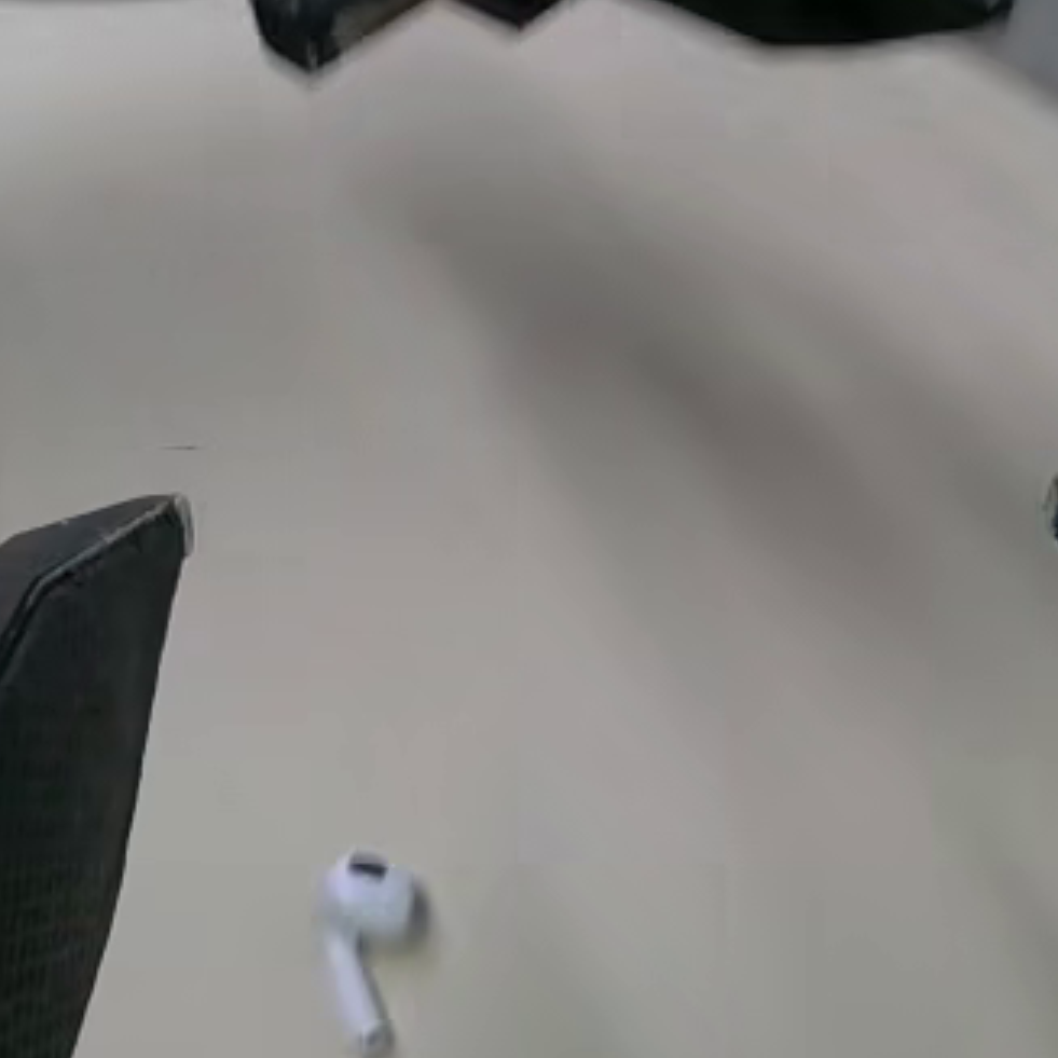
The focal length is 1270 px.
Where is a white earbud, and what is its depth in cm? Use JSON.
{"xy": [370, 897], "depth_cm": 21.4}
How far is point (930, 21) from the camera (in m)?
0.14
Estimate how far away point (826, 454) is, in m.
0.27
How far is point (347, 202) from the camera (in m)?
0.32
